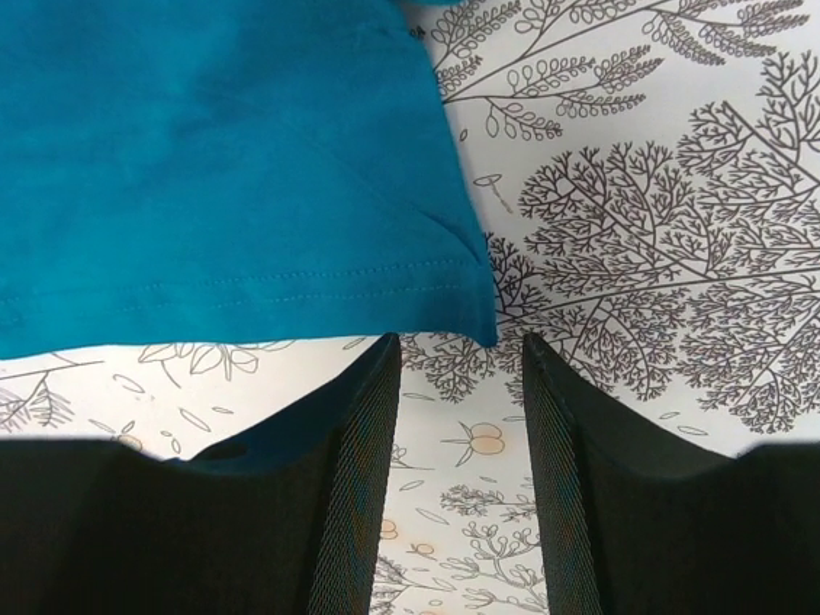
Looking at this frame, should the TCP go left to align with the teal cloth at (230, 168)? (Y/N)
Y

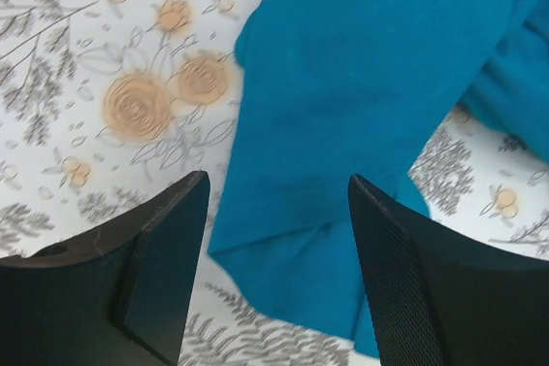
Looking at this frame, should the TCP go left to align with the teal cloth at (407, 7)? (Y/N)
N

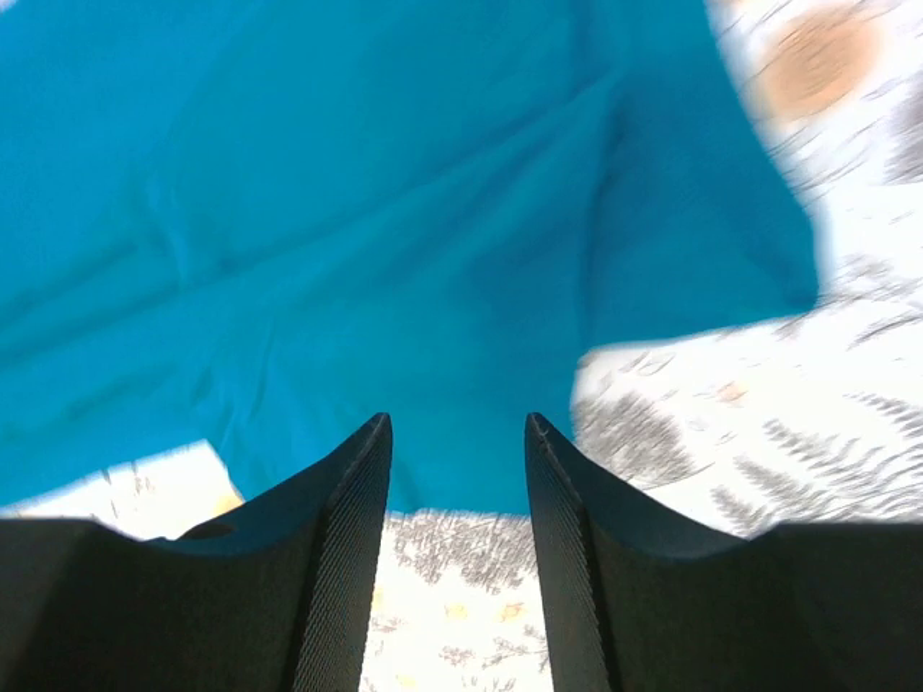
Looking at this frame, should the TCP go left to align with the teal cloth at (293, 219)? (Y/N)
Y

